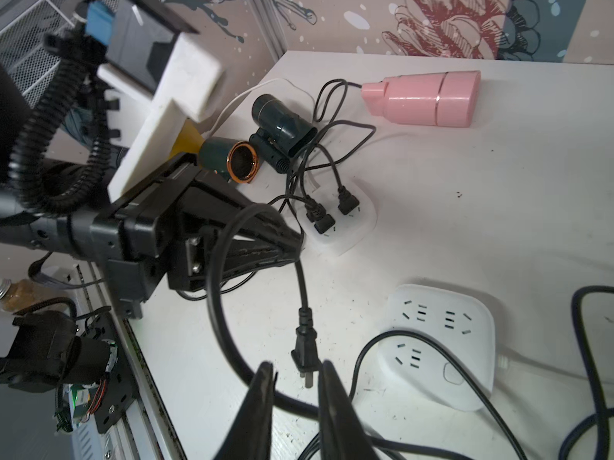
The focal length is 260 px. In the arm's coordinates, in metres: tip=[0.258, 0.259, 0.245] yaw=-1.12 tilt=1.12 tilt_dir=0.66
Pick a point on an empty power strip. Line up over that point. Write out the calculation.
Empty power strip: pixel (472, 351)
Spot straight below the gripper: (385, 407)
Error right in the image ≈ 0.089 m
Error up in the image ≈ 0.038 m
Image right, in the arm's axes = (cos(yaw), sin(yaw)) = (cos(-1.12), sin(-1.12)) = (0.436, -0.900)
Image up, in the arm's axes = (-sin(yaw), cos(yaw)) = (0.900, 0.436)
Move = error right × image right + error up × image up = 0.089 × (0.436, -0.900) + 0.038 × (0.900, 0.436) = (0.073, -0.064) m
New position = tip + move = (0.258, 0.259) + (0.073, -0.064) = (0.331, 0.195) m
Length of the move = √(0.073² + (-0.064)²) = 0.097 m
Lined up to begin with (within 0.02 m)? 0.097 ≥ 0.02, so no
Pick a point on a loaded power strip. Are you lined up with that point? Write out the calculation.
Loaded power strip: pixel (352, 238)
Spot straight below the gripper: (385, 407)
Error right in the image ≈ -0.005 m
Error up in the image ≈ 0.177 m
Image right, in the arm's axes = (cos(yaw), sin(yaw)) = (cos(-1.12), sin(-1.12)) = (0.436, -0.900)
Image up, in the arm's axes = (-sin(yaw), cos(yaw)) = (0.900, 0.436)
Move = error right × image right + error up × image up = -0.005 × (0.436, -0.900) + 0.177 × (0.900, 0.436) = (0.157, 0.082) m
New position = tip + move = (0.258, 0.259) + (0.157, 0.082) = (0.415, 0.341) m
Length of the move = √(0.157² + 0.082²) = 0.177 m
Lined up (within 0.02 m)? 0.177 ≥ 0.02, so no
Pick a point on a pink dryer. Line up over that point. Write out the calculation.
Pink dryer: pixel (423, 100)
Spot straight below the gripper: (385, 407)
Error right in the image ≈ 0.126 m
Error up in the image ≈ 0.337 m
Image right, in the arm's axes = (cos(yaw), sin(yaw)) = (cos(-1.12), sin(-1.12)) = (0.436, -0.900)
Image up, in the arm's axes = (-sin(yaw), cos(yaw)) = (0.900, 0.436)
Move = error right × image right + error up × image up = 0.126 × (0.436, -0.900) + 0.337 × (0.900, 0.436) = (0.358, 0.034) m
New position = tip + move = (0.258, 0.259) + (0.358, 0.034) = (0.616, 0.293) m
Length of the move = √(0.358² + 0.034²) = 0.360 m
Lined up to begin with (within 0.02 m)? 0.360 ≥ 0.02, so no
